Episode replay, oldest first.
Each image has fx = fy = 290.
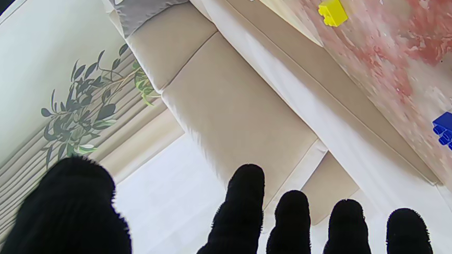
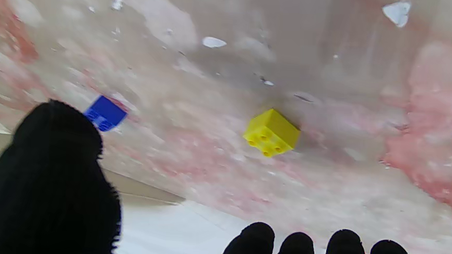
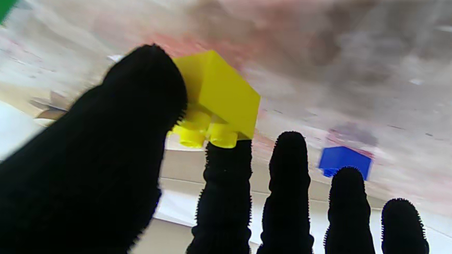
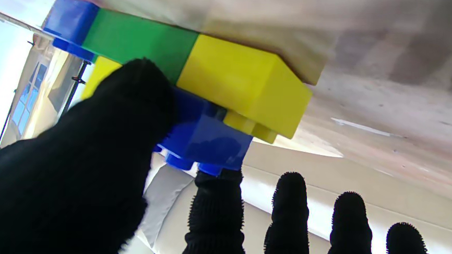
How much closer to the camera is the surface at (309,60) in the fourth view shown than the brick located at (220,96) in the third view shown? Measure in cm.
3.2 centimeters

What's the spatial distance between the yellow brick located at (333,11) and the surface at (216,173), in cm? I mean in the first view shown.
about 37.5 centimeters

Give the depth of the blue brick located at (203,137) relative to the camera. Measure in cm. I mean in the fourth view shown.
about 8.8 centimeters

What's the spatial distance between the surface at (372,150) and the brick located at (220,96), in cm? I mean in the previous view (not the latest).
about 15.1 centimeters

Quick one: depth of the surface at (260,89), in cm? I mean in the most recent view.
about 7.6 centimeters

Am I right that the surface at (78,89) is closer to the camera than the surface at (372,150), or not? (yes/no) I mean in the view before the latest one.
no

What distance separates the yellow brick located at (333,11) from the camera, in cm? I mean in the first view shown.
about 35.5 centimeters

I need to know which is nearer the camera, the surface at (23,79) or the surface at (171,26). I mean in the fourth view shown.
the surface at (171,26)

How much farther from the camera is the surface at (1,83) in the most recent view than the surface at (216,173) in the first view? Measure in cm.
182.1 centimeters

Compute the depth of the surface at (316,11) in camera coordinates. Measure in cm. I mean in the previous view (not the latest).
about 9.2 centimeters

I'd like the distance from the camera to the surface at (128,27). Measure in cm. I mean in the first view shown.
about 81.0 centimeters

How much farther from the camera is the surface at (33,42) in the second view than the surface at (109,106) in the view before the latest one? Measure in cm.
22.6 centimeters

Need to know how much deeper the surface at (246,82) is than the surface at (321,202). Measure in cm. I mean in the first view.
about 13.5 centimeters

